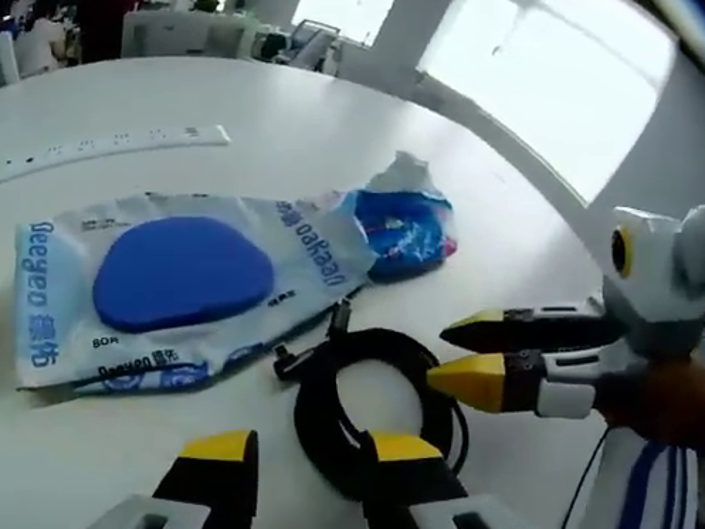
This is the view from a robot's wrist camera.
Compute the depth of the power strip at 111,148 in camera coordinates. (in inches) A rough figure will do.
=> 9 inches.
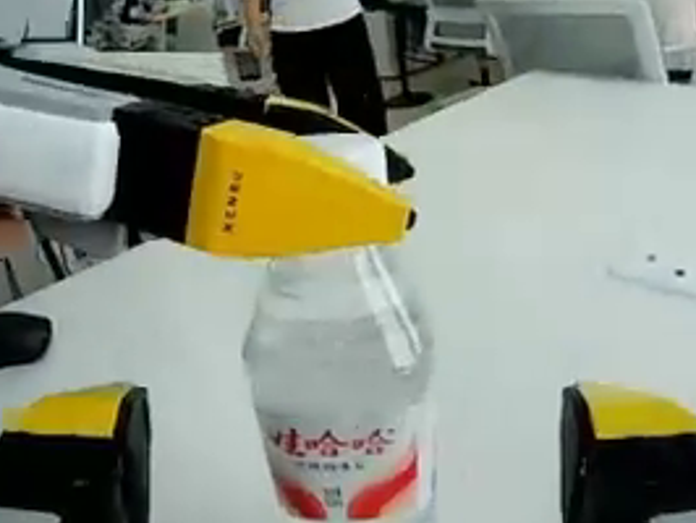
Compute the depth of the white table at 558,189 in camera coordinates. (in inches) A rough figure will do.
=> 24 inches.
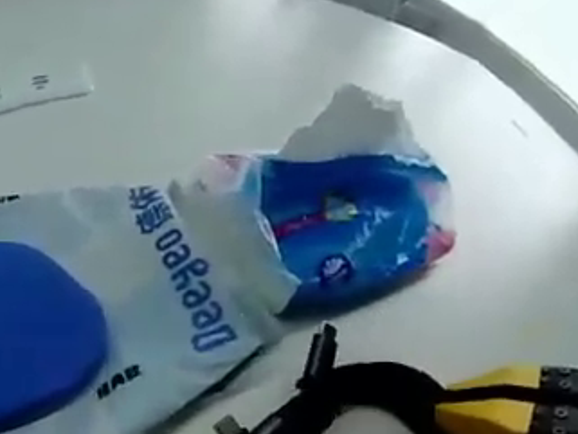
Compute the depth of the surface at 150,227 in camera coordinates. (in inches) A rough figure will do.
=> 7 inches.
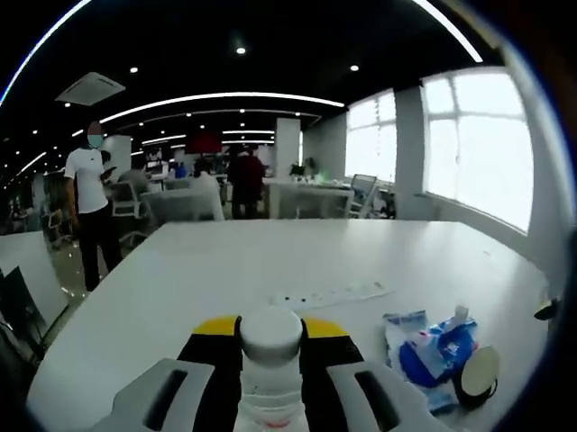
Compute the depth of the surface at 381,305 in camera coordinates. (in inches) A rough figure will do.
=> 12 inches.
